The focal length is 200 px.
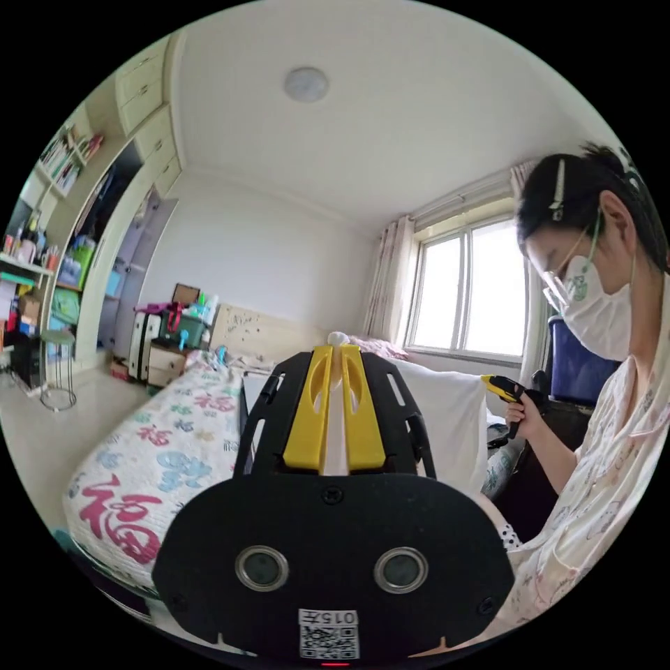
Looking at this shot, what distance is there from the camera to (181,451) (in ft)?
1.95

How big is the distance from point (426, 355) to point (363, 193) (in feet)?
10.20

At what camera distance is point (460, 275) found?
104.10 inches

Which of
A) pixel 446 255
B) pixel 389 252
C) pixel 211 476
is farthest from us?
pixel 389 252

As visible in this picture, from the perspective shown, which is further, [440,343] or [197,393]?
[440,343]

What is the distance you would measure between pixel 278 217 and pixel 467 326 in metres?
3.82

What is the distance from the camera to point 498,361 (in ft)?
5.96

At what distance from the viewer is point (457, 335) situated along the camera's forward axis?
258.1 centimetres

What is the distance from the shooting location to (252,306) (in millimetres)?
3210

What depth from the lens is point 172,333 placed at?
2.31 m

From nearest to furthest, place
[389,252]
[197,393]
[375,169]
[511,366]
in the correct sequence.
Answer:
1. [197,393]
2. [511,366]
3. [375,169]
4. [389,252]

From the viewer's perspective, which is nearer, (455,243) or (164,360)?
(164,360)

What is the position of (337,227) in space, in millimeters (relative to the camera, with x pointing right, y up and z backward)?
(7, 2476, -3844)

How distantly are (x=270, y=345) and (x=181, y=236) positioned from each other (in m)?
2.62

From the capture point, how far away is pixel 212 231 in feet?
9.04

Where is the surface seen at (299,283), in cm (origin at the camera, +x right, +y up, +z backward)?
(-71.7, 111.4, -356.0)

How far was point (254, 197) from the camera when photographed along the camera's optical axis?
9.853 ft

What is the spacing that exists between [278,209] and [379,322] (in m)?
2.98

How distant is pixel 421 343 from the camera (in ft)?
10.53

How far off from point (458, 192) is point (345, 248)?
2523mm

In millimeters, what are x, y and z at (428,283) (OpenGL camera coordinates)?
(1664, 1082, -3276)

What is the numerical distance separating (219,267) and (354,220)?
9.730 ft
